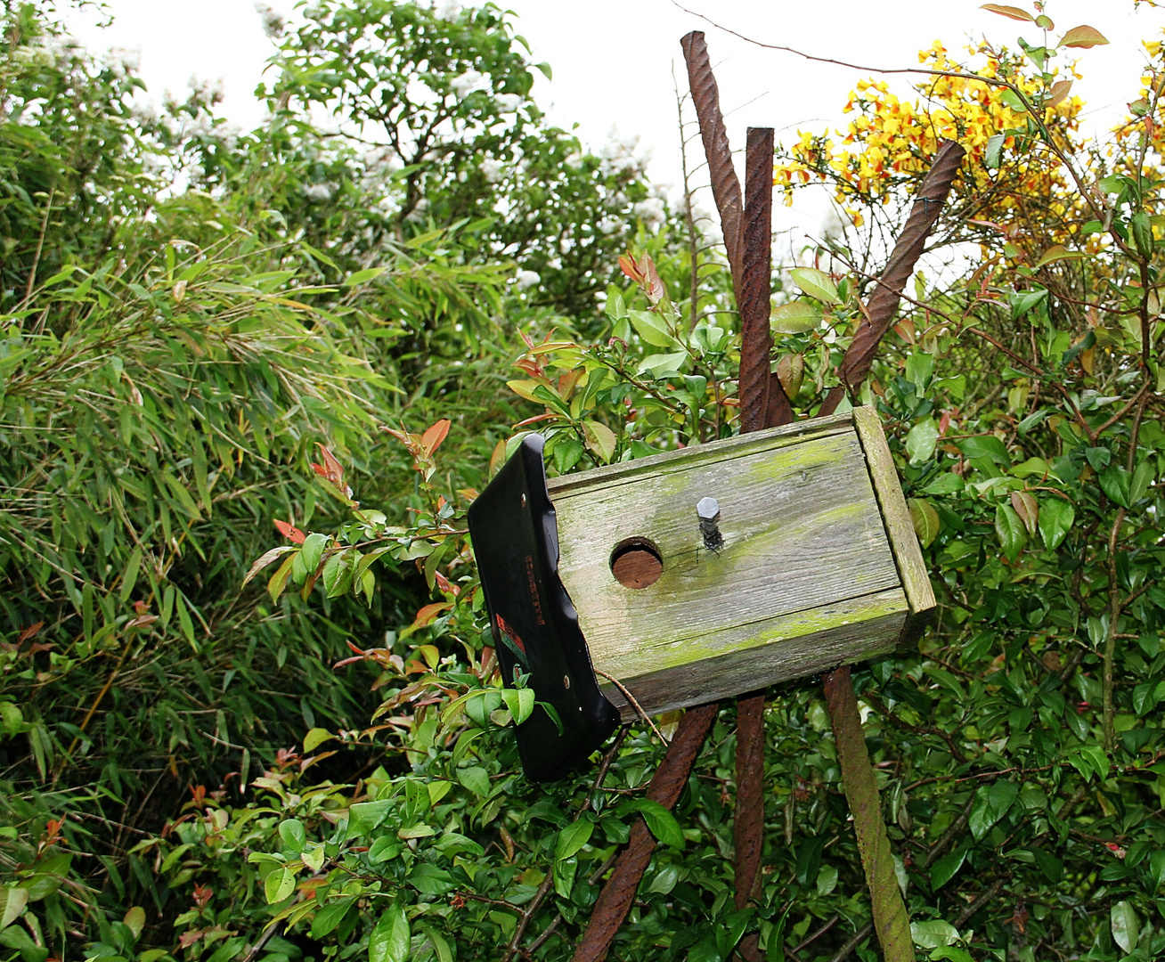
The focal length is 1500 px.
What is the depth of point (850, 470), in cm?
99.7
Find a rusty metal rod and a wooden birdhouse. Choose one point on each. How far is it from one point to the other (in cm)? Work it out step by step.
Rusty metal rod: at (897, 273), depth: about 105.5 cm
Wooden birdhouse: at (693, 575), depth: about 98.1 cm
Offset in the image plane: about 25.7 cm
Depth offset = 105.5 - 98.1 = 7.4 cm
Straight-line distance = sqrt(offset in the image plane^2 + depth offset^2) = sqrt(25.7^2 + 7.4^2) = 26.7 cm
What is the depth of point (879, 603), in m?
0.96
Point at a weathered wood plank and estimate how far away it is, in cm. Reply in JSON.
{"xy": [759, 558], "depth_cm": 98.5}
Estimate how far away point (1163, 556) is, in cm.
116.5
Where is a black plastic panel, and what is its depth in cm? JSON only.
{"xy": [537, 616], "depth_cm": 95.7}
